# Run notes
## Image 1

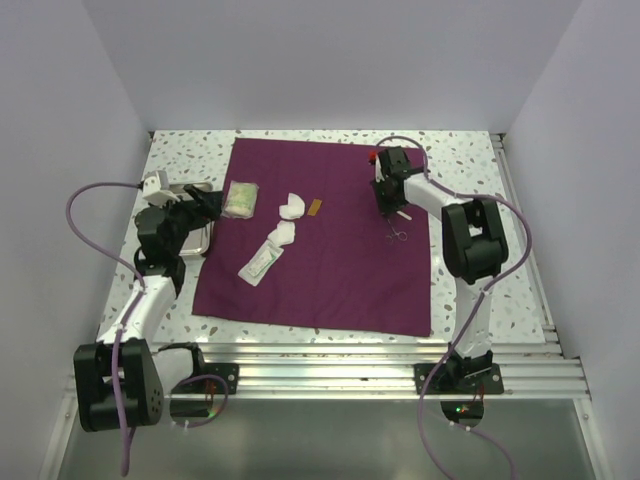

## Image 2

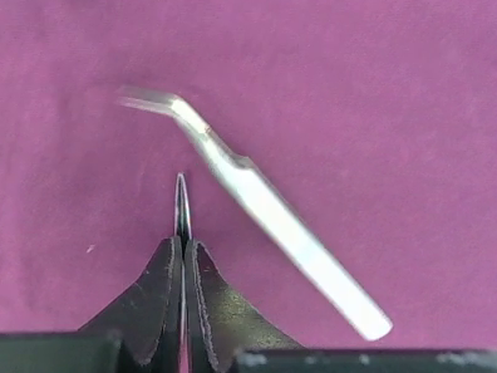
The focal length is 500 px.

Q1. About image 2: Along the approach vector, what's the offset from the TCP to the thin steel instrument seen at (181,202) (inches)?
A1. 0.4 in

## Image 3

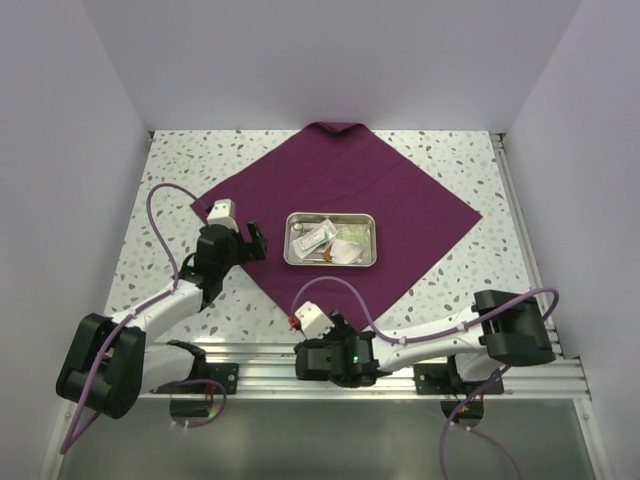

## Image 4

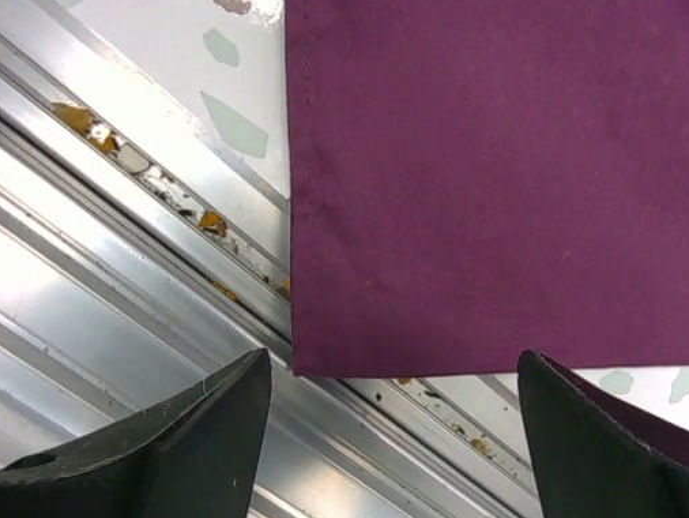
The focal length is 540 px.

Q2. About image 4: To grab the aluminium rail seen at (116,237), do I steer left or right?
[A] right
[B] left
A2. [B] left

